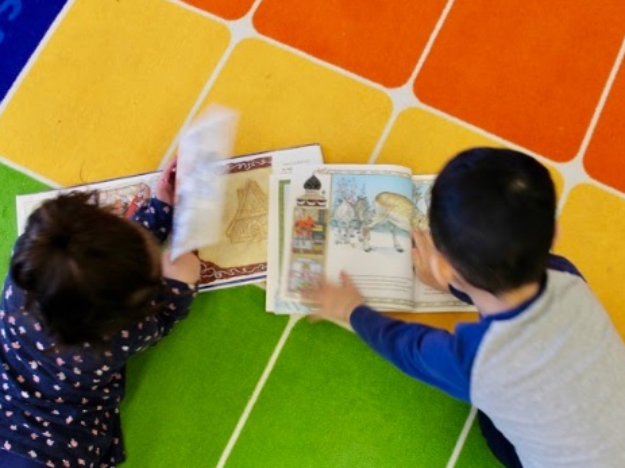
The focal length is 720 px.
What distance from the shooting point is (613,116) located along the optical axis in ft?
3.90

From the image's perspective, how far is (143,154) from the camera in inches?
46.9

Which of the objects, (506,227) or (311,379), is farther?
(311,379)

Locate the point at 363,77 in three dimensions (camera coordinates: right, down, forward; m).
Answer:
(0.09, -0.26, 1.21)

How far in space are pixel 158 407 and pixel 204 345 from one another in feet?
0.38

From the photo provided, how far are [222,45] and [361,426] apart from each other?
668mm

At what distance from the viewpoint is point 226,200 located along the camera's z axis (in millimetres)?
1151

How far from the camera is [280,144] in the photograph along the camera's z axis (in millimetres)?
1190

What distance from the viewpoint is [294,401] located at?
1.09m

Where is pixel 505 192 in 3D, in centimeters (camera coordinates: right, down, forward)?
(20, -4, 76)

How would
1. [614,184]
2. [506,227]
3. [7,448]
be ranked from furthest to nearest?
[614,184] > [7,448] > [506,227]

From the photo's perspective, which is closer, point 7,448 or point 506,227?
point 506,227

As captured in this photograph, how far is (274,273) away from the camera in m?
1.12

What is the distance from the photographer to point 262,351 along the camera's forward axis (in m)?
1.11

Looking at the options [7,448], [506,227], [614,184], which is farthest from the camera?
[614,184]

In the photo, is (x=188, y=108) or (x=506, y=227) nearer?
(x=506, y=227)

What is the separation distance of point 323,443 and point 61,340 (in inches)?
16.7

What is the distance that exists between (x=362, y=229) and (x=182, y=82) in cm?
40

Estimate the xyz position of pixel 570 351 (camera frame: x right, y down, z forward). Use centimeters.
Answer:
(29, 13, 81)

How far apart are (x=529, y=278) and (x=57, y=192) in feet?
2.49

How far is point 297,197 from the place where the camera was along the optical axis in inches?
45.0

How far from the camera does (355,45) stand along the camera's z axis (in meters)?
1.23
